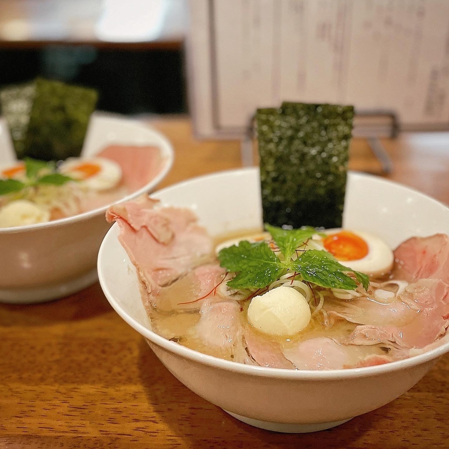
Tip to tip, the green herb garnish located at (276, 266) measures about 8 cm.
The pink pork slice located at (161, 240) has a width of 6 cm.
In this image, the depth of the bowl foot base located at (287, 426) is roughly 32 cm.
